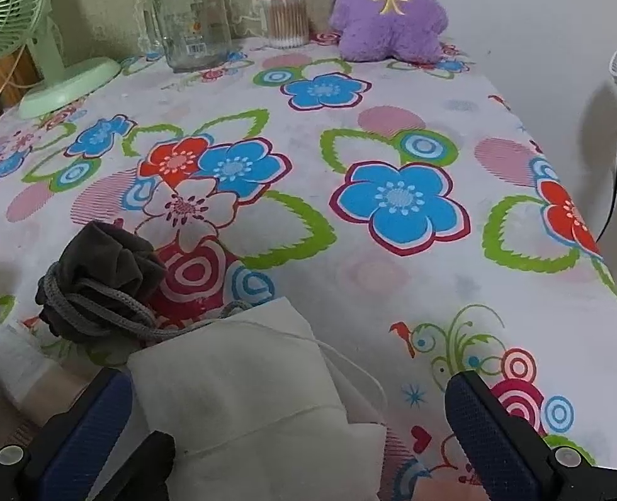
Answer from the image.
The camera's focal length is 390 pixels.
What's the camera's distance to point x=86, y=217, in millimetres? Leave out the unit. 235
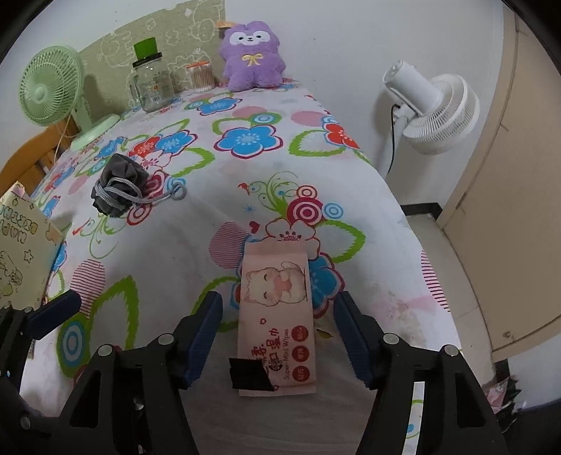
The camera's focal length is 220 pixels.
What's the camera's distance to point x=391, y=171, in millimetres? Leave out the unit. 838
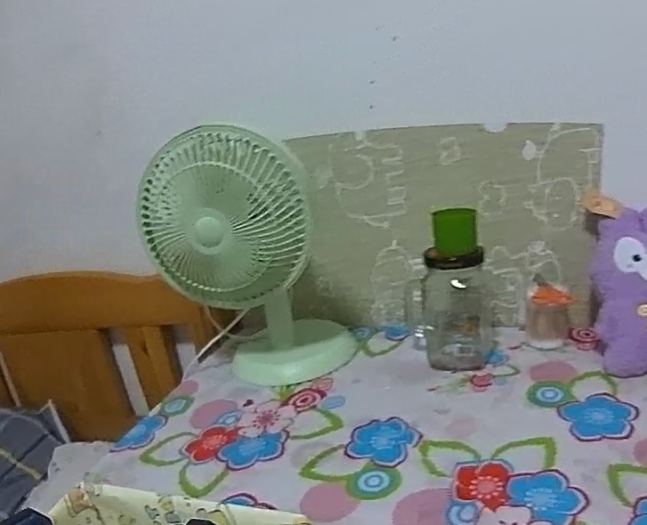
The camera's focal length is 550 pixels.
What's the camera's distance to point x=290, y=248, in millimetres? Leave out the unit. 597
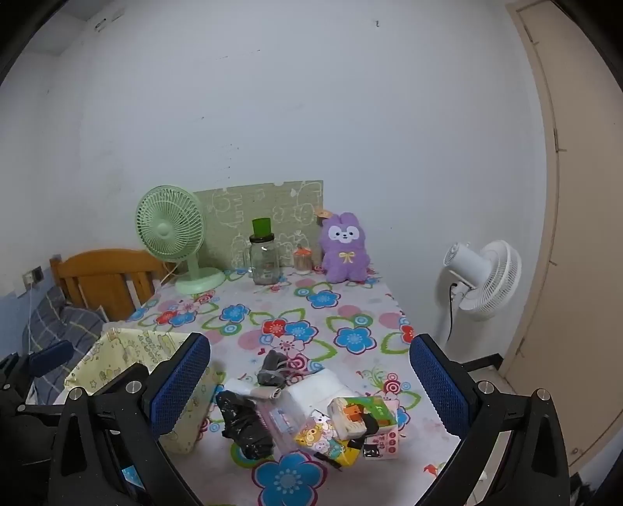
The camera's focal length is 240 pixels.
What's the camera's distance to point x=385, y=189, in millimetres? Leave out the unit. 726
